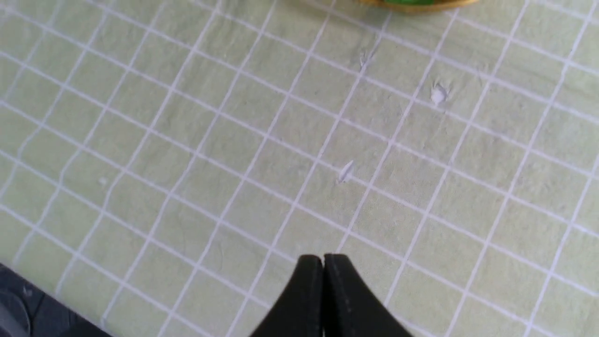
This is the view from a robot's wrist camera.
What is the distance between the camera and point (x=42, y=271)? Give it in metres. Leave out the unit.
0.357
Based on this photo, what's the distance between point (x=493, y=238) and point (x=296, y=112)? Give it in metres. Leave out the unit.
0.184
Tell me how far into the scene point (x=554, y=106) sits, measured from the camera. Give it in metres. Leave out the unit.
0.333
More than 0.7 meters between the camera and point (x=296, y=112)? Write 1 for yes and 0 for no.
0
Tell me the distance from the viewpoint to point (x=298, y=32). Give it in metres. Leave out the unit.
0.369
